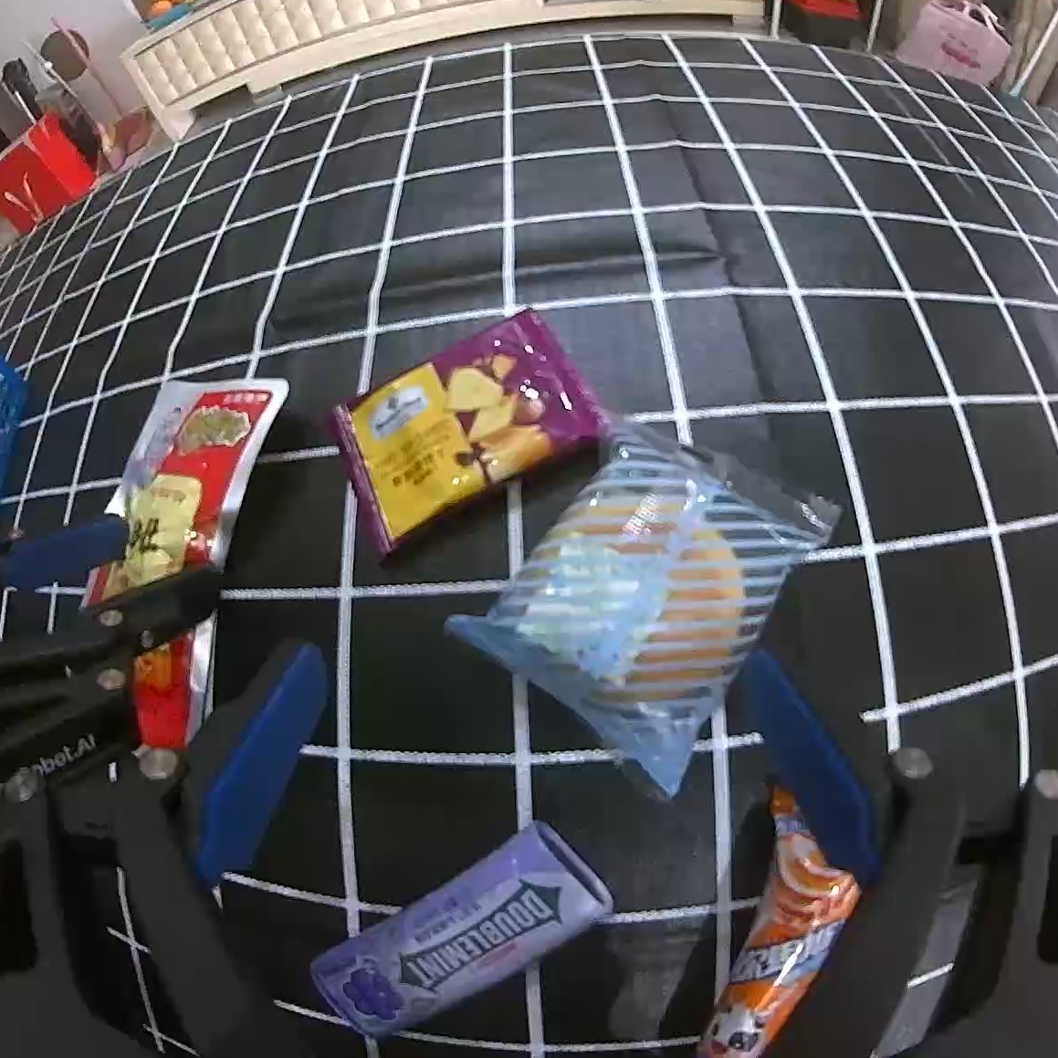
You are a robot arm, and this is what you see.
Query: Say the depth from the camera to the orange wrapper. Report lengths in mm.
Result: Roughly 89 mm from the viewpoint.
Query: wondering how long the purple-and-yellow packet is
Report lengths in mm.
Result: It comes to about 76 mm.
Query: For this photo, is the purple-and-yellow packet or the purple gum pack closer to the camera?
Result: Pretty sure it's the purple gum pack.
